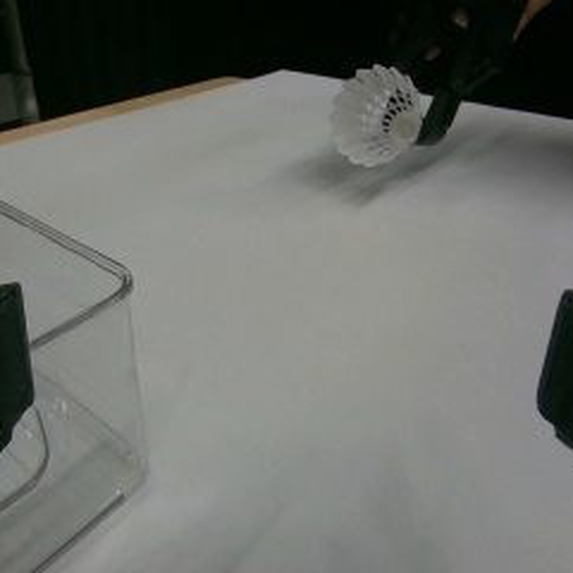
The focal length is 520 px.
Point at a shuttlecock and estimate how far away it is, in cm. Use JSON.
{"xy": [376, 115], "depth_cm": 37.1}
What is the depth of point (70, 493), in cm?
14.2
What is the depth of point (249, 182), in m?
0.385
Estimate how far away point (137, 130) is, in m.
0.482
